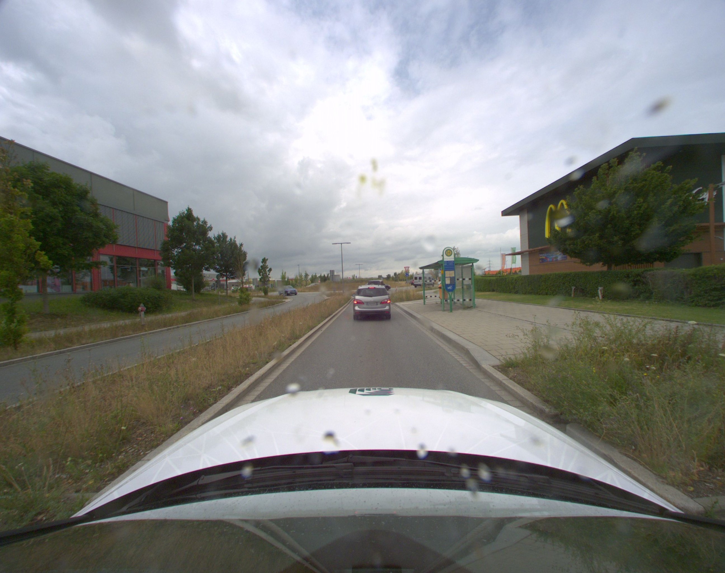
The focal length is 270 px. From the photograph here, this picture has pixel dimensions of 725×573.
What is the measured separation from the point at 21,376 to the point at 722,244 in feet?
109

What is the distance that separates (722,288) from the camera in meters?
9.01

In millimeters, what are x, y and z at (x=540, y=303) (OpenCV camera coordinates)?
(8136, 857, 12758)

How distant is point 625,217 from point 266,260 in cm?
4019

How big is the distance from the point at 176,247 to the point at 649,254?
33.7 m

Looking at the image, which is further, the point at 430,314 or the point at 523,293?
the point at 523,293

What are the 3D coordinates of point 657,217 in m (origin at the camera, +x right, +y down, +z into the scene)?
(12.03, -2.77, 11.25)

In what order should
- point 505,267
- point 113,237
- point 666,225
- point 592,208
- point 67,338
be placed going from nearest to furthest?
point 67,338
point 666,225
point 592,208
point 113,237
point 505,267

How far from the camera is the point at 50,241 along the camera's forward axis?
13.3m

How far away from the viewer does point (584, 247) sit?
1277 cm

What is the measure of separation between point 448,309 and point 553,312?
4436 mm

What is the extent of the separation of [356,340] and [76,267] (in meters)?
18.5

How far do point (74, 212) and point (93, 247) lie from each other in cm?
196

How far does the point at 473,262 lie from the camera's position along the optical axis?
1249 cm

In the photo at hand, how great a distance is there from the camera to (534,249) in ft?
90.1

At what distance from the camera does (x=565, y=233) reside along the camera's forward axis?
14.3 m

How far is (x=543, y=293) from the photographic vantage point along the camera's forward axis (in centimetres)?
1780

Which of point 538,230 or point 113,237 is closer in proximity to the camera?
point 113,237

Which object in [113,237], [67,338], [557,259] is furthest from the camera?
[557,259]

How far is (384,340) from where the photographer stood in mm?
7481

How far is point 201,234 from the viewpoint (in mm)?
27468

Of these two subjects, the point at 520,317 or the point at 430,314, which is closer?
the point at 520,317

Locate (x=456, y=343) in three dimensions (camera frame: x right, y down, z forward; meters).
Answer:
(2.12, 1.38, 6.46)
